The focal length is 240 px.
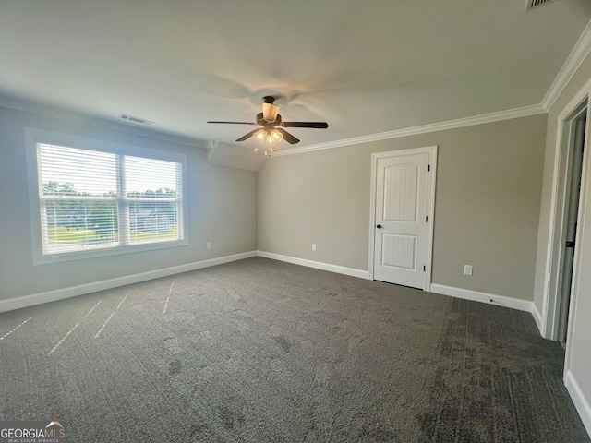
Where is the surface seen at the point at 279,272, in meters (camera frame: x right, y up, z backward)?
(-0.30, -0.95, -4.51)

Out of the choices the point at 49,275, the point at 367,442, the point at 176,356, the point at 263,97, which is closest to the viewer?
the point at 367,442

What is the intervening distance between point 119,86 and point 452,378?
3907mm

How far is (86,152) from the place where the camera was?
337 cm

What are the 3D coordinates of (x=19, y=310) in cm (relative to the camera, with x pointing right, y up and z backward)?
(-327, -106, -287)

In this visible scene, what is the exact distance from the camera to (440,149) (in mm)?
3436

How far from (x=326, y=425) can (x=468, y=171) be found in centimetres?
337

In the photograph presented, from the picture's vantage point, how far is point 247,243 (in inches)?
224

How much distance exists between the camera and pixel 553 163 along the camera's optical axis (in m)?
2.47

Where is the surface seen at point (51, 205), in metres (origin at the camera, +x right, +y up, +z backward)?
(-3.13, 0.21, -3.10)

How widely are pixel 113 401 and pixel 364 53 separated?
2999mm

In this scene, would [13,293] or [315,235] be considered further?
[315,235]

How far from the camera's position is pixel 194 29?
1.61 metres

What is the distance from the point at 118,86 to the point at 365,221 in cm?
372

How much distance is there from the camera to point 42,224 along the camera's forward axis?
10.00ft

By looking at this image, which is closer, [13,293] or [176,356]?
[176,356]

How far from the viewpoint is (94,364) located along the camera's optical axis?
1.95 metres

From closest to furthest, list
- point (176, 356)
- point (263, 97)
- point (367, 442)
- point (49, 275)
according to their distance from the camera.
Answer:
point (367, 442) → point (176, 356) → point (263, 97) → point (49, 275)

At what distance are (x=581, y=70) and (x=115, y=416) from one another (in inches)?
158

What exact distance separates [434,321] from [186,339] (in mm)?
2613

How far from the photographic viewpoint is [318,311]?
2934mm

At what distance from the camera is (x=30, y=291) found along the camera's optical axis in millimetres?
3010

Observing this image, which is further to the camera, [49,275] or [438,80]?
[49,275]
